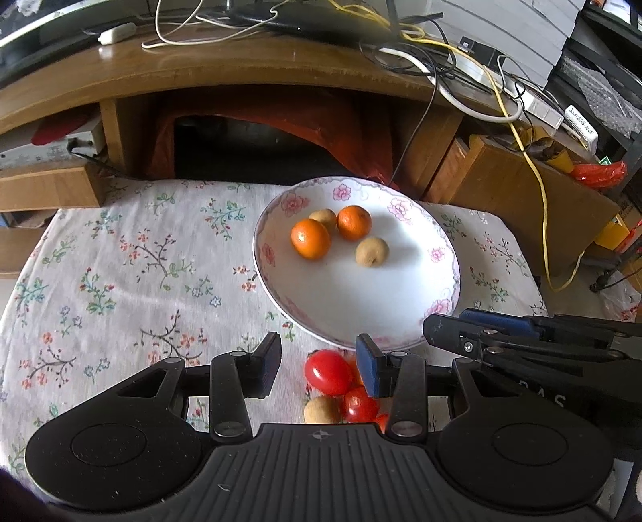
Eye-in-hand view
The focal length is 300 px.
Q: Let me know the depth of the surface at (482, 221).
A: 35.4 centimeters
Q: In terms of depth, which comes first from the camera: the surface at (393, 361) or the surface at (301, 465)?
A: the surface at (301, 465)
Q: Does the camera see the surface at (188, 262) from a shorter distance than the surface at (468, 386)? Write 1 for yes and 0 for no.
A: 0
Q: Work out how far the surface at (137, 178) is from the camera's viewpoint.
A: 30.3 centimeters
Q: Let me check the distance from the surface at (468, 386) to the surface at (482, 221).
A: 34.4 centimeters
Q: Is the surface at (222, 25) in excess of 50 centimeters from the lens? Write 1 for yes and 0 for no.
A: 0
